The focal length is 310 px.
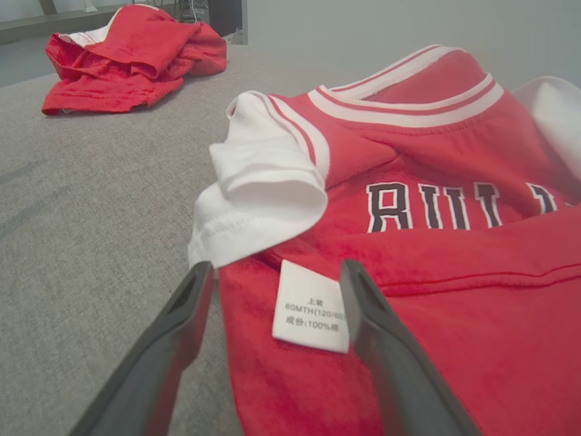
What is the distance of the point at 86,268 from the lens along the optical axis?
0.468 ft

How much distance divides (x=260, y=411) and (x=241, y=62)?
399 millimetres

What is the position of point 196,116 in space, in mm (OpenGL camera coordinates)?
(-76, 82, -257)

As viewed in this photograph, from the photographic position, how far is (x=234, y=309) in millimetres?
102

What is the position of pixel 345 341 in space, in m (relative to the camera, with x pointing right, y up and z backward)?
(0.017, -0.038, -0.096)

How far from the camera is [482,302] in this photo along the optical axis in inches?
4.59

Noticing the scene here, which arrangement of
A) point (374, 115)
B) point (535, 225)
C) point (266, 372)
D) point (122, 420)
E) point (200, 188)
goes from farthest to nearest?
point (374, 115), point (200, 188), point (535, 225), point (266, 372), point (122, 420)

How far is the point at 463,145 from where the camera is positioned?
190mm

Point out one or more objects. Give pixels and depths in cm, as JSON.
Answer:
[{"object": "white care label", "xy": [311, 305], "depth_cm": 10.1}]

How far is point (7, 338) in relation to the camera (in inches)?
4.73

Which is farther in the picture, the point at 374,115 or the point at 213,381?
the point at 374,115

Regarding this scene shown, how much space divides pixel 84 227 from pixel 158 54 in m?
0.194

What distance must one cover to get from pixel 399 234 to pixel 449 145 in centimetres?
8.4

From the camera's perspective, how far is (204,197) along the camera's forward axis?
11.7 cm

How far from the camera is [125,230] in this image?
0.521 feet

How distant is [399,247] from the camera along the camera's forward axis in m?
0.132

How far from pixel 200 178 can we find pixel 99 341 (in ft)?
0.347

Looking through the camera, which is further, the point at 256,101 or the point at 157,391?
the point at 256,101
